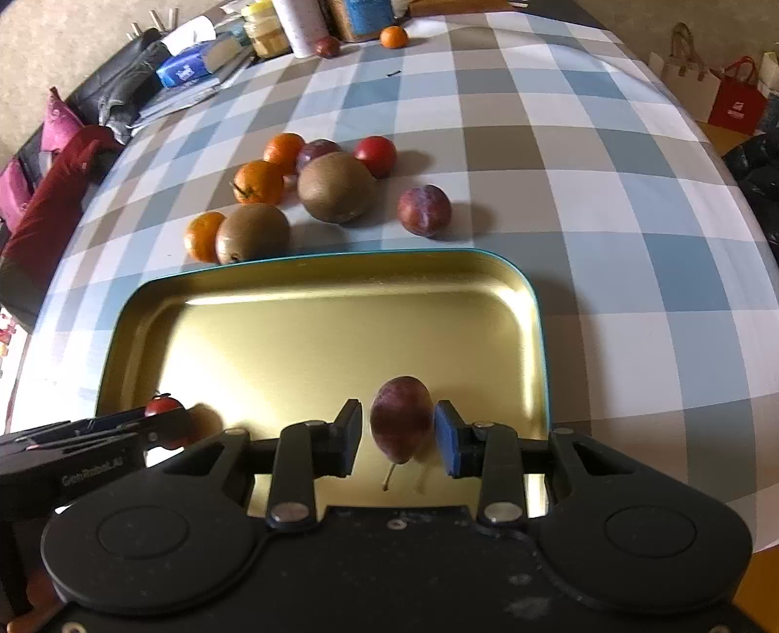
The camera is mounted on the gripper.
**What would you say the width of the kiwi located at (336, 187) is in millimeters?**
roughly 51 mm

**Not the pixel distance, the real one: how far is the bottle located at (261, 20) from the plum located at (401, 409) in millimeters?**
roughly 649 mm

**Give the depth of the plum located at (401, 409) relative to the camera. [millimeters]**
roughly 141 mm

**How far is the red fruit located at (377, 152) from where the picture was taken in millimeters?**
roughly 261 mm

